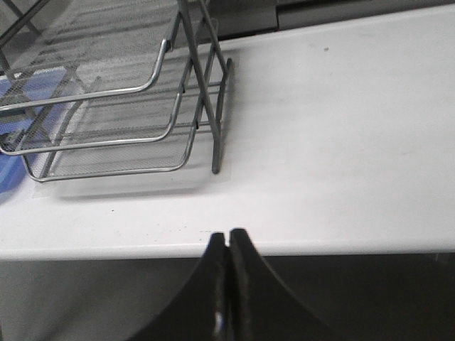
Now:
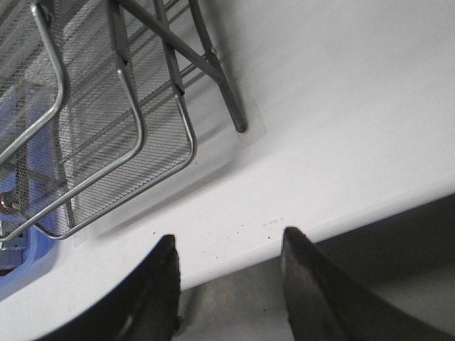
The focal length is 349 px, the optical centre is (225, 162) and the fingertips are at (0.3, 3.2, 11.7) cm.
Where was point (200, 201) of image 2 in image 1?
[162, 202]
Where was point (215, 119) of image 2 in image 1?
[199, 159]
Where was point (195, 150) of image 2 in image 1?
[184, 164]
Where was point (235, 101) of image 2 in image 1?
[219, 155]
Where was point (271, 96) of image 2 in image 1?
[242, 163]
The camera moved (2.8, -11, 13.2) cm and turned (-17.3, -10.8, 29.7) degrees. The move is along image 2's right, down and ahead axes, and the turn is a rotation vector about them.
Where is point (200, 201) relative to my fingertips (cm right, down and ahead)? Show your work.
Same point in image 1: (162, 202)
Lens distortion: small
Corrected for the turn = (162, 202) rotated by (17.3, 10.8, -29.7) degrees = (227, 109)
Shift in y = 109 − 201 = -92 px
Pixels from centre = 109 − 162 = -53 px
Depth = (focal length × move down − pixels from centre × move ahead) ÷ shift = (349 × (-11) − (-53) × 13.2) ÷ (-92) = (-3839 − (-699.6)) ÷ (-92) = -3139.4 ÷ (-92) = 34.1 cm
Right of the camera = (x − centre x) × depth ÷ focal length = (200 − 225) × 34.1 ÷ 349 = -2.4 cm
Down from the camera = (y − centre y) × depth ÷ focal length = (201 − 162) × 34.1 ÷ 349 = 3.8 cm
From the fingertips = (right, down, depth) − fingertips = (-2.4, 3.8, 34.1) − (0.3, 3.2, 11.7) = (-2.7, 0.6, 22.4) cm
Would the fingertips close on that exact spot? no
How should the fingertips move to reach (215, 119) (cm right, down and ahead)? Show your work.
Same point in image 1: (199, 159)
Lens distortion: small
Corrected for the turn = (199, 159) rotated by (17.3, 10.8, -29.7) degrees = (237, 51)
Shift in y = 51 − 119 = -68 px
Pixels from centre = 51 − 162 = -111 px
Depth = (focal length × move down − pixels from centre × move ahead) ÷ shift = (349 × (-11) − (-111) × 13.2) ÷ (-68) = (-3839 − (-1465.2)) ÷ (-68) = -2373.8 ÷ (-68) = 34.9 cm
Right of the camera = (x − centre x) × depth ÷ focal length = (215 − 225) × 34.9 ÷ 349 = -1.0 cm
Down from the camera = (y − centre y) × depth ÷ focal length = (119 − 162) × 34.9 ÷ 349 = -4.3 cm
From the fingertips = (right, down, depth) − fingertips = (-1.0, -4.3, 34.9) − (0.3, 3.2, 11.7) = (-1.3, -7.5, 23.2) cm
Would the fingertips close on that exact spot? no
